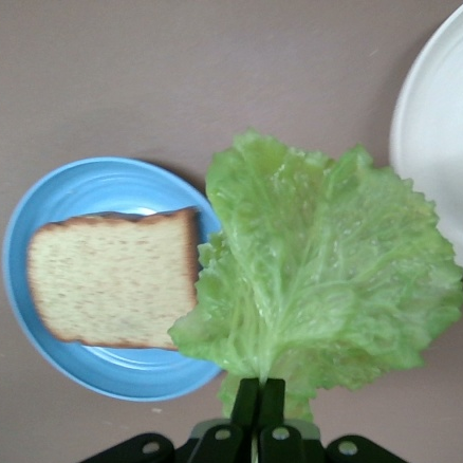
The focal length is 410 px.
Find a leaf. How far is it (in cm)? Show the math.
Pixel: (320, 270)
Edge pixels: (203, 266), (460, 304)
Span in the image = √((460 − 203)² + (304 − 266)²) = 260 px
True span ≈ 11.8 cm
Depth = focal length × true span / span in the image = 410 × 11.8 / 260 = 18.6 cm
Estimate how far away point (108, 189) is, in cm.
31.2
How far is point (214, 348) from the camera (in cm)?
17.5
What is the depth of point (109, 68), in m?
0.300
